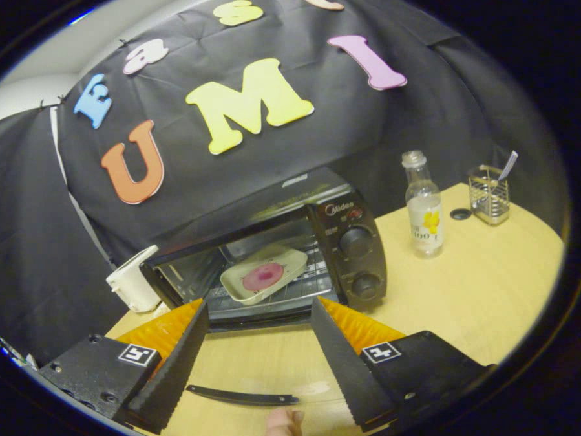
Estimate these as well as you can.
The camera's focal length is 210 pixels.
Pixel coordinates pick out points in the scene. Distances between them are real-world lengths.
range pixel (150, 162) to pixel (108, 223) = 0.38 metres
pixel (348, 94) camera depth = 0.50 metres
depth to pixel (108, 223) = 0.63 metres
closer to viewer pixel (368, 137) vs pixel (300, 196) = Pixel (300, 196)
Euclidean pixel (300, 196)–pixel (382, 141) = 0.45 metres
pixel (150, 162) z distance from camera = 0.57 metres
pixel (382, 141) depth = 0.54 metres
